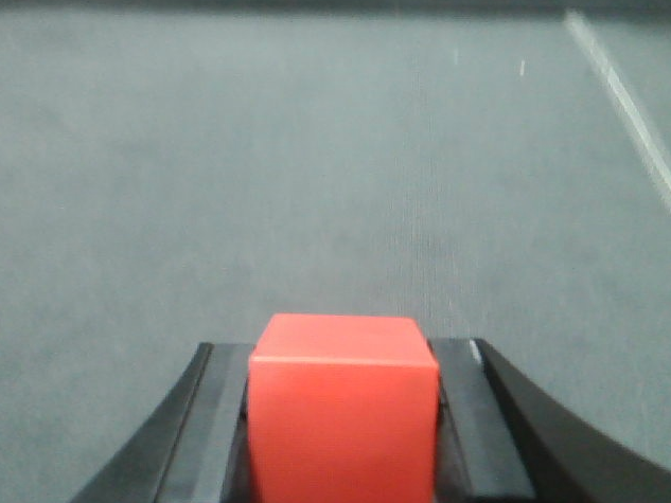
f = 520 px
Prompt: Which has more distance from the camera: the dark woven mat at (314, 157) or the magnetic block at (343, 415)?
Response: The dark woven mat

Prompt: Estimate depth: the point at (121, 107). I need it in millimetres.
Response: 673 millimetres

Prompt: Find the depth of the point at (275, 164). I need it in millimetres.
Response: 568 millimetres

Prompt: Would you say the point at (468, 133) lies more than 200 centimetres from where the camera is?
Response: No

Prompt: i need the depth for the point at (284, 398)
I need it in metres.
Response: 0.093 metres

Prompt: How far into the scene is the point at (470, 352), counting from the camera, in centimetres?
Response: 10.4 centimetres

